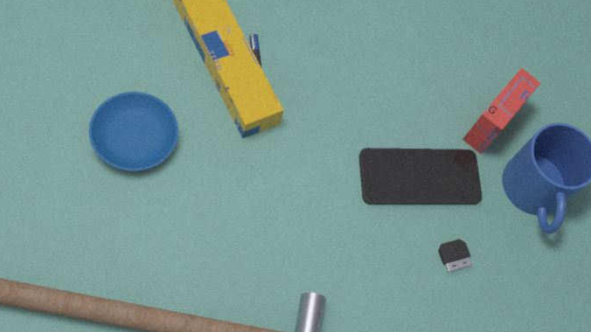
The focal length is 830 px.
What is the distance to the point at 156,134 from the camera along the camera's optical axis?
3.012 ft

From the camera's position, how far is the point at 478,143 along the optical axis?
3.148ft

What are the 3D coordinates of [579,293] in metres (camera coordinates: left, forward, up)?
(-0.320, 0.921, -0.145)

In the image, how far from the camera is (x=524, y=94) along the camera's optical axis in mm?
932

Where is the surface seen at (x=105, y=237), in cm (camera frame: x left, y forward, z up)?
(19.7, 86.9, -7.4)

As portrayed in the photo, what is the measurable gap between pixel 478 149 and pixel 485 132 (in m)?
0.039

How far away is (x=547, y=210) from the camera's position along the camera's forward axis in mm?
937

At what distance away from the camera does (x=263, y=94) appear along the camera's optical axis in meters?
0.920

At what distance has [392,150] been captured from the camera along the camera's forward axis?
0.948m

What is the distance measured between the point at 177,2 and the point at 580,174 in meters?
0.504

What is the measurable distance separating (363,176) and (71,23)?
37.8 centimetres

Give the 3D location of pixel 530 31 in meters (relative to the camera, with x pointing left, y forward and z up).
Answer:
(-0.302, 1.055, 0.174)

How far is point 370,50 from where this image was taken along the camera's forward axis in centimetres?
100.7

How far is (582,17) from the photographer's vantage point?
107.6cm

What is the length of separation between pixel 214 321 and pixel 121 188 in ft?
0.592

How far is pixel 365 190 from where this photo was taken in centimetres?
92.4
